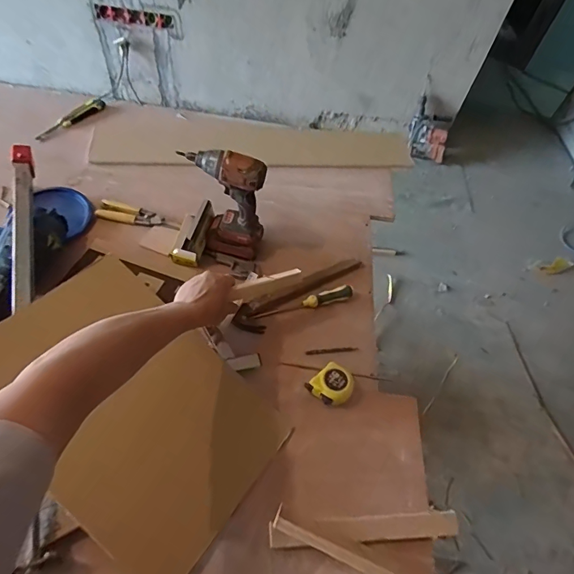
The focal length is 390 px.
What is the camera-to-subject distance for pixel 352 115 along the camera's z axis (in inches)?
90.46

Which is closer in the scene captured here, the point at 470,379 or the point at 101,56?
the point at 470,379

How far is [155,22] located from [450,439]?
7.755 ft

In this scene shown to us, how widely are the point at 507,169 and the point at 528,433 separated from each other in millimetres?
1564

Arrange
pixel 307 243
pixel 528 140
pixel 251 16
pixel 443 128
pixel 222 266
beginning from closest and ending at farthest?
pixel 222 266 < pixel 307 243 < pixel 251 16 < pixel 443 128 < pixel 528 140

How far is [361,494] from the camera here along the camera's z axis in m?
0.644

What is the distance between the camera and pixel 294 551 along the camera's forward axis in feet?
1.909

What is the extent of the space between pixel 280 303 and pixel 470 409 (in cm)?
111.5

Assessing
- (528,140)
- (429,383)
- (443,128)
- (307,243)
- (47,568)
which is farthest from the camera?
(528,140)

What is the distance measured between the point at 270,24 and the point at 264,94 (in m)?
0.343

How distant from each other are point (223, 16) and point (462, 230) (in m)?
1.643

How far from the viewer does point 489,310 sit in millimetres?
1769

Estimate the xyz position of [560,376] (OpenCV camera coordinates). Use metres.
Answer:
(1.144, 0.376, 1.652)

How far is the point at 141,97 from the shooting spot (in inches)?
88.90

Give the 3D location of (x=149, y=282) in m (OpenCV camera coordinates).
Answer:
(-0.282, -0.009, 0.810)

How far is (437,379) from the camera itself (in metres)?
1.547

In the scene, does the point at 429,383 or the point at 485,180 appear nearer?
the point at 429,383

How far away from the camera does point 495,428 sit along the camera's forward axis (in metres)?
1.489

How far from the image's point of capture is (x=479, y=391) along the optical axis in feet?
5.155

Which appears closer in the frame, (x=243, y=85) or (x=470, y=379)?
(x=470, y=379)

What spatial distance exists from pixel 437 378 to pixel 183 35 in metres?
2.088

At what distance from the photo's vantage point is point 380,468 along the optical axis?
2.177 ft

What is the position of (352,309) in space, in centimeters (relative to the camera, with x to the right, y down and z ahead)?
(13.7, 4.7, 82.8)
